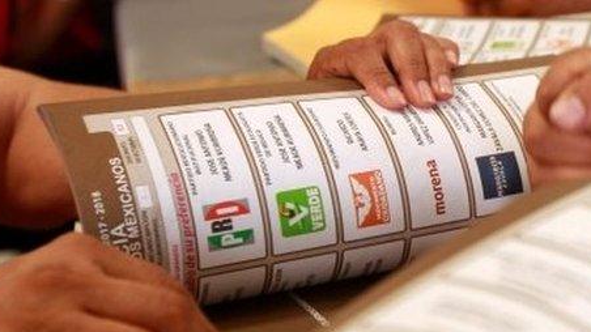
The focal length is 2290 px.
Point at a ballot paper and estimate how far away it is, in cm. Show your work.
Position in the image: (292, 175)
Endpoints: (76, 191), (523, 160)
Span in the image = √((523 - 76)² + (191 - 160)²) = 448 px
Actual span ≈ 25.0 cm
Depth = focal length · actual span / span in the image = 2290 · 25.0 / 448 = 127.8 cm
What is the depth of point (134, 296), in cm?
113.3
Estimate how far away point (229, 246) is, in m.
1.256
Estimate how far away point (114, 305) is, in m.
1.132
